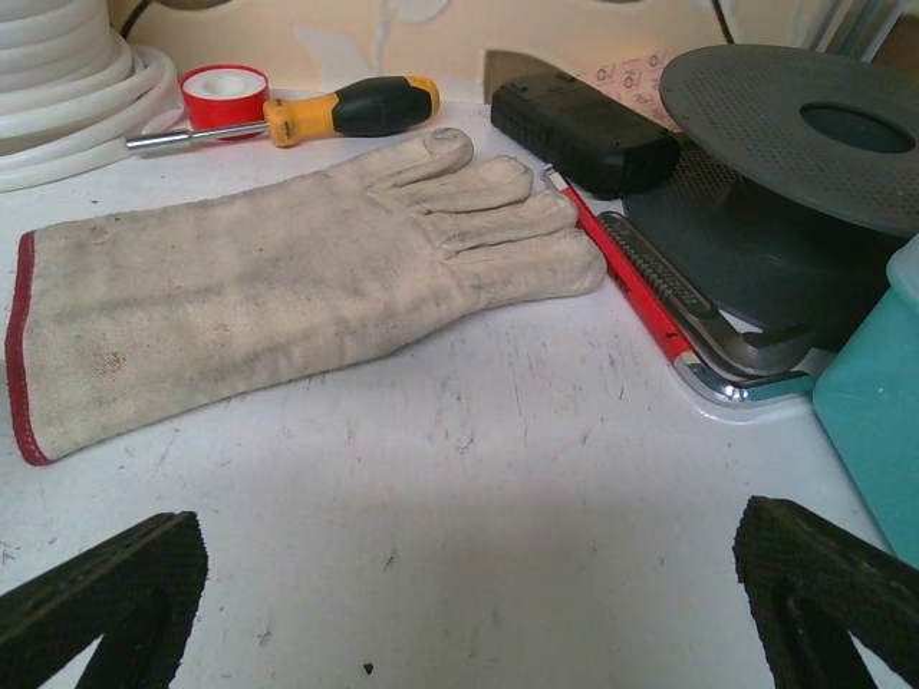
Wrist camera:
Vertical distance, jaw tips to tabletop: 8.5 cm
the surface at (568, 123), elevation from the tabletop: 2.7 cm
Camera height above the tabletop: 17.8 cm
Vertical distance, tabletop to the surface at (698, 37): 4.2 cm
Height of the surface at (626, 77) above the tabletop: 1.9 cm
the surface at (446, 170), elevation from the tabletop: 1.6 cm
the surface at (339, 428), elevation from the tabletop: 0.0 cm
